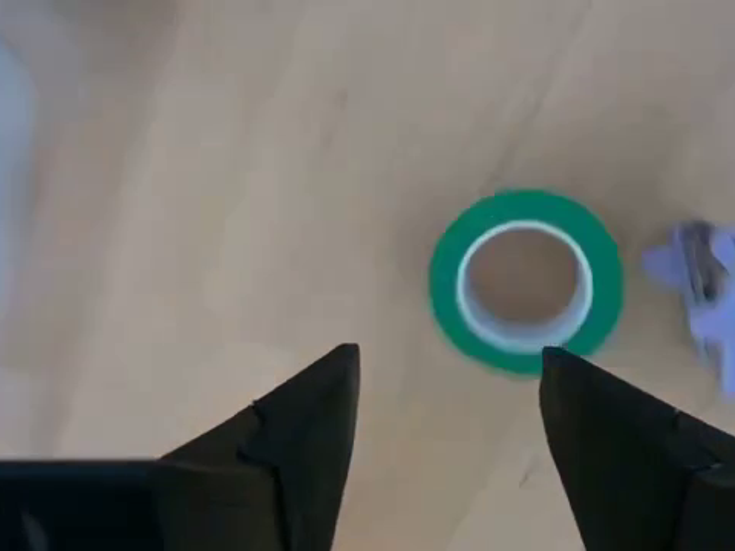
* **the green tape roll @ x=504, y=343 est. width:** 5.9 centimetres
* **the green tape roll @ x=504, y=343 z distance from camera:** 16.0 centimetres
